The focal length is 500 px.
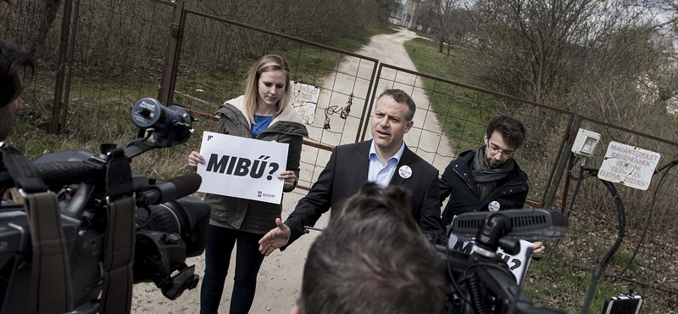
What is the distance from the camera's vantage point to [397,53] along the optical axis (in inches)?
1252

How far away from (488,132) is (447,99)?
42.7 feet

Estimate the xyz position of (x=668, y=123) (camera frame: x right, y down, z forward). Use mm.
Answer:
(6043, -614, 9086)

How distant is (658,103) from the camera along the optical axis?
9602 mm

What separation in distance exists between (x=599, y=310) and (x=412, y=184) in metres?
3.88

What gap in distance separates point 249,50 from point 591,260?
681cm

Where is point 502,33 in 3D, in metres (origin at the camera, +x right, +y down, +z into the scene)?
(4.37, -3.29, 13.20)

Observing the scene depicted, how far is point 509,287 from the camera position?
104 centimetres

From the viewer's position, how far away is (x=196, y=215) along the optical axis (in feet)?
6.03

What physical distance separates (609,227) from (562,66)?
6.17 metres

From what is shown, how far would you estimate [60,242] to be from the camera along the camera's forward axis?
122 cm

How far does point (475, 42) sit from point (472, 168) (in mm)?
12961

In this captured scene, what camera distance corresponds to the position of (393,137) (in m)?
2.75

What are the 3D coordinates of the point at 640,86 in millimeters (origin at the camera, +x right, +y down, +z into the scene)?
(5924, -1375, 9734)

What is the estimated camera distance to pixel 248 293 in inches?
127

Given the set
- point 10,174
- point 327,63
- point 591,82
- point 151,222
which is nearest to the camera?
point 10,174

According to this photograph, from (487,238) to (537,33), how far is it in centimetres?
1294

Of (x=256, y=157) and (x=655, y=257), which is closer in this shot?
(x=256, y=157)

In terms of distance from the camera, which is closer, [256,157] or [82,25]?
[256,157]

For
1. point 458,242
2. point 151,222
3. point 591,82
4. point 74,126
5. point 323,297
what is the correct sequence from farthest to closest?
1. point 591,82
2. point 74,126
3. point 458,242
4. point 151,222
5. point 323,297

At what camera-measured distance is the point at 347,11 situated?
27.6m

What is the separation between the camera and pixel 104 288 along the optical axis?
1416 mm

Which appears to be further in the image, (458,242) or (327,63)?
(327,63)
